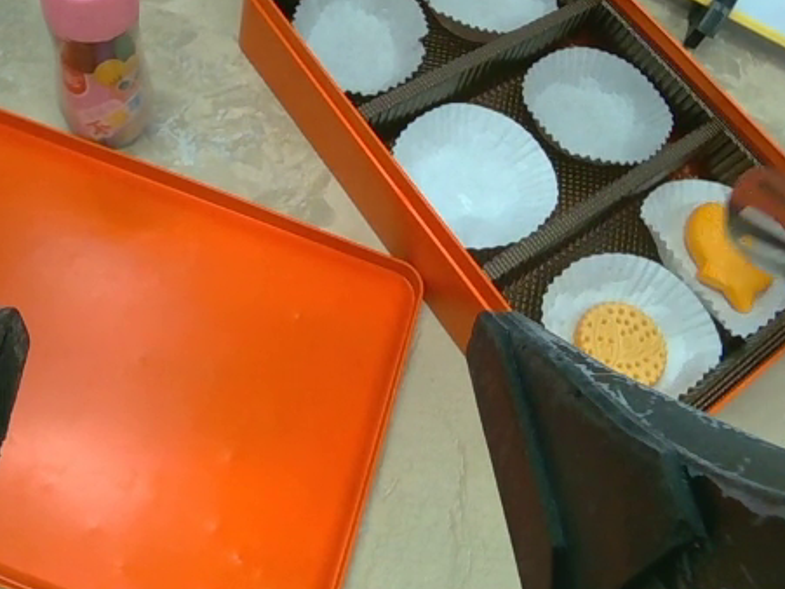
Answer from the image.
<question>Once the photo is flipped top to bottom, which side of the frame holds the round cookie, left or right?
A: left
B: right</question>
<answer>B: right</answer>
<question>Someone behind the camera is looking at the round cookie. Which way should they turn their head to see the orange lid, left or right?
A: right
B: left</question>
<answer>B: left</answer>
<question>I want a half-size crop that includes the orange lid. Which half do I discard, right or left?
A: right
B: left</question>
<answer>A: right</answer>
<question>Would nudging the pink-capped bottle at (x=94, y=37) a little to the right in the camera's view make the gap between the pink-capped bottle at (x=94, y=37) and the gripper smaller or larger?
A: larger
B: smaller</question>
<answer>B: smaller</answer>
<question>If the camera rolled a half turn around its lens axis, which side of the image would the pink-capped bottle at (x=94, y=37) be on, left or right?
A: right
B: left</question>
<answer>A: right</answer>
